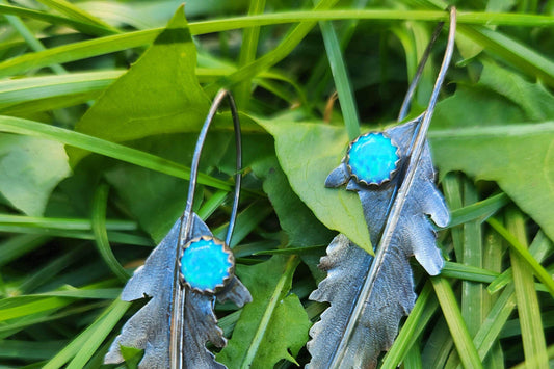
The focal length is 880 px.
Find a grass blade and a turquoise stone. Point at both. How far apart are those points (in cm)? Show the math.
Grass blade: pixel (341, 79), depth: about 11.1 cm
Turquoise stone: pixel (205, 264), depth: about 10.1 cm
Difference across the image: about 2.8 cm
Depth difference = 11.1 - 10.1 = 1.0 cm
Distance = sqrt(difference across the image^2 + depth difference^2) = sqrt(2.8^2 + 1.0^2) = 3.0 cm
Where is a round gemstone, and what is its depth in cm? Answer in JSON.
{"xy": [372, 158], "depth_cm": 10.1}
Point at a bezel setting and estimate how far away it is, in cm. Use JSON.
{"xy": [228, 270], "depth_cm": 10.1}
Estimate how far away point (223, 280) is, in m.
0.101
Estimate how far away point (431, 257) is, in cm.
9.9
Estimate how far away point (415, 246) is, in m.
0.100
